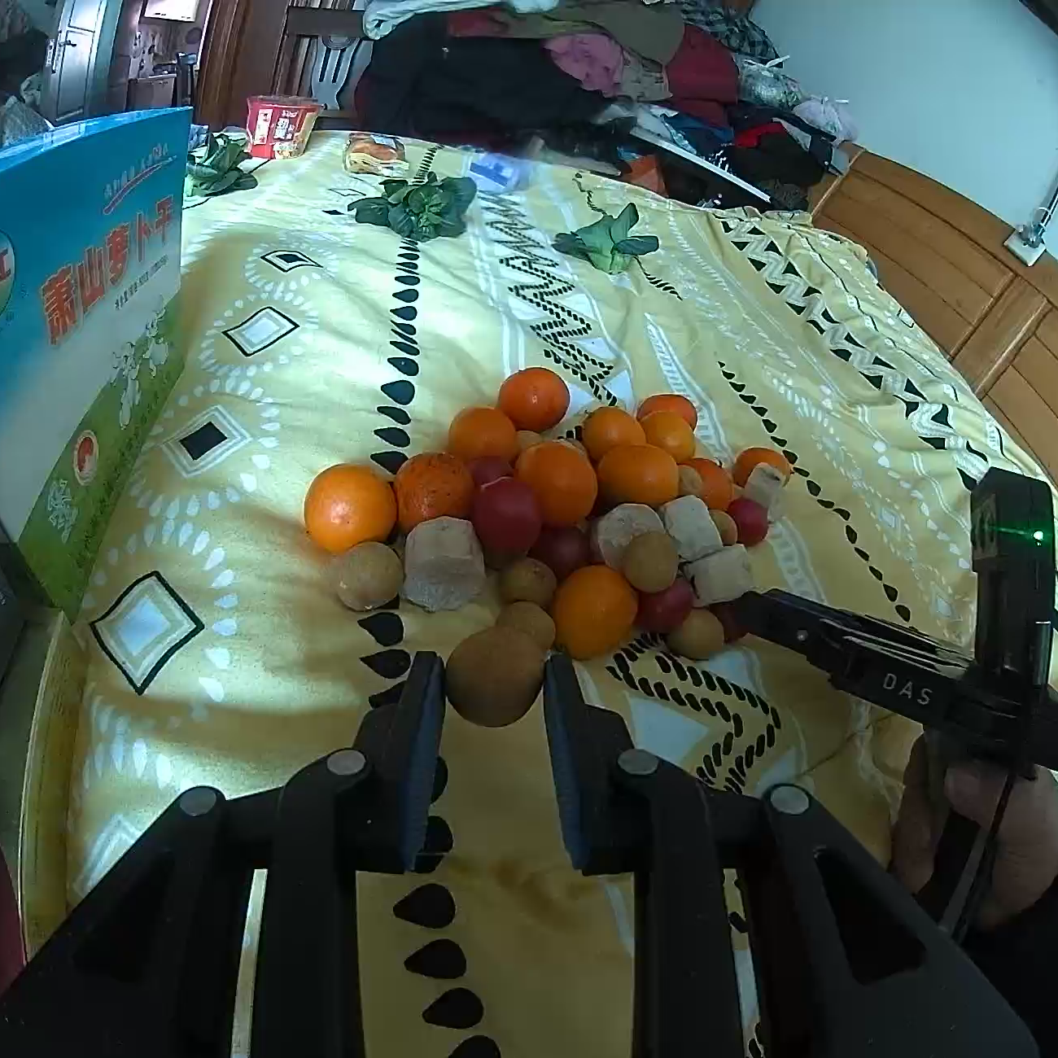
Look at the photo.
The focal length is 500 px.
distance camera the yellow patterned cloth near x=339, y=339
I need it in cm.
roughly 25 cm
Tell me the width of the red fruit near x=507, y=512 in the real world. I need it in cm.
roughly 3 cm
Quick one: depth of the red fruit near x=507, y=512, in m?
roughly 0.19 m
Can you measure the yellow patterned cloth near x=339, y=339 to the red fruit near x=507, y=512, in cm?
roughly 15 cm
